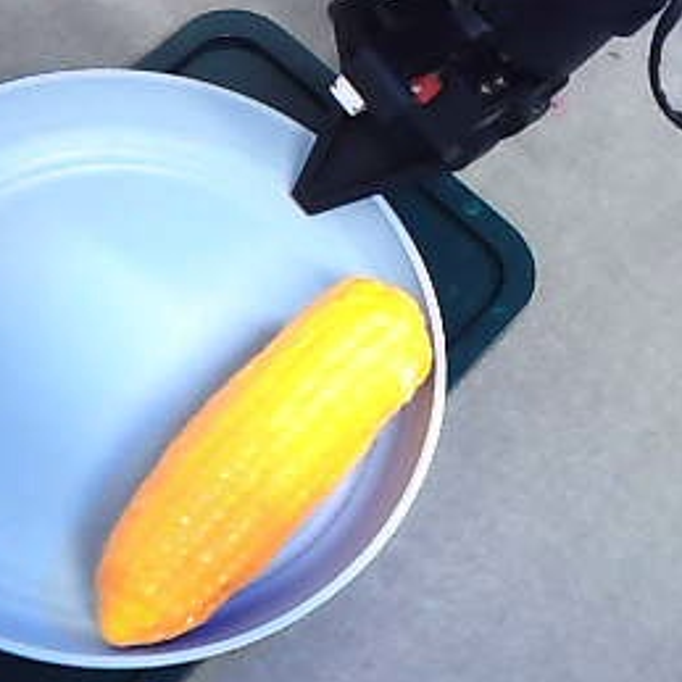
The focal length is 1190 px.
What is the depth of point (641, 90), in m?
0.487
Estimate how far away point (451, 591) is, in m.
0.397
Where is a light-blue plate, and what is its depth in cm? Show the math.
Location: (35, 280)
Opposite edges: (110, 72), (110, 664)
Size in pixels = 664 - 72 = 592 px
Real size ≈ 19.3 cm
Depth = focal length × real size / size in pixels = 1190 × 19.3 / 592 = 38.8 cm
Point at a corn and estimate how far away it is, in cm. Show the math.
Location: (293, 419)
Opposite edges: (103, 633), (406, 292)
Size in pixels = √((406 - 103)² + (633 - 292)²) = 456 px
Real size ≈ 13.9 cm
Depth = focal length × real size / size in pixels = 1190 × 13.9 / 456 = 36.3 cm
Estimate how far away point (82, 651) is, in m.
0.339
